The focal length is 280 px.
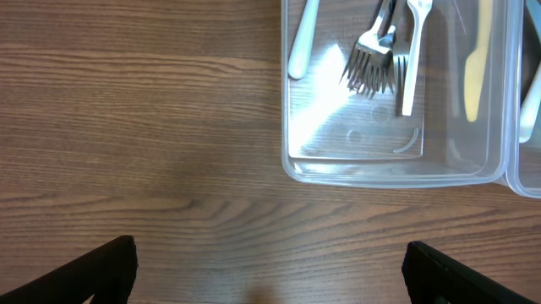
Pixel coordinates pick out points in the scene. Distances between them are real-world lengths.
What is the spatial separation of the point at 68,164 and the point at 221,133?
0.573 feet

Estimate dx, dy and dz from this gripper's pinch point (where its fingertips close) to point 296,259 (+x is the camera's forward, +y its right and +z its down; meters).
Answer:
(0.222, 0.029, 0.089)

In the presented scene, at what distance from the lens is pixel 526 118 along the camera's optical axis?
12.33 inches

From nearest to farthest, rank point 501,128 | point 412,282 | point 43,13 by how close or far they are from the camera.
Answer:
point 412,282
point 501,128
point 43,13

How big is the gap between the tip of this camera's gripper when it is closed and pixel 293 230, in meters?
0.229

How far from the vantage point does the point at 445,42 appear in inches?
12.33

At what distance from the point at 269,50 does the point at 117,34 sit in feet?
0.552

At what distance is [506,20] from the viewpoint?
8.71 inches

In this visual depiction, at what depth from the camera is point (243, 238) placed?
31.4 centimetres

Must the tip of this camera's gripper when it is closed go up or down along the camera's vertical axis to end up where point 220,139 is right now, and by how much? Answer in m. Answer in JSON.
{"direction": "up", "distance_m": 0.049}

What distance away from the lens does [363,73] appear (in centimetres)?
31.1

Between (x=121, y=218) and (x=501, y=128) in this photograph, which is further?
(x=121, y=218)

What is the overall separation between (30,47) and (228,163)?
24.9cm

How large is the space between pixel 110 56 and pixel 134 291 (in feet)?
0.876

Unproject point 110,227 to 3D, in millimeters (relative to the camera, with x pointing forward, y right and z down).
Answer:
(308, -182, 84)

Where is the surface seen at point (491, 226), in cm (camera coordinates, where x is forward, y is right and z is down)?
(32.5, 26.3, 8.8)

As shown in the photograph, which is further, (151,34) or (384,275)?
(384,275)

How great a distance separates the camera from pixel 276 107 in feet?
1.016

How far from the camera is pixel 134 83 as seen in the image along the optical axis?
0.992ft

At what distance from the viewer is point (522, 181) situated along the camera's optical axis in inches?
12.71

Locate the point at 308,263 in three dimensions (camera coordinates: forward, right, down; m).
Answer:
(0.318, 0.042, 0.127)

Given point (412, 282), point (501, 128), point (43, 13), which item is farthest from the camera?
point (43, 13)

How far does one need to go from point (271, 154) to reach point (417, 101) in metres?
0.178

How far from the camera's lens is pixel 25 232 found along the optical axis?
11.97 inches

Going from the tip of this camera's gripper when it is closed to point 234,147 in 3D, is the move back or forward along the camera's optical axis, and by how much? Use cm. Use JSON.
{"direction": "forward", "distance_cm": 21.4}
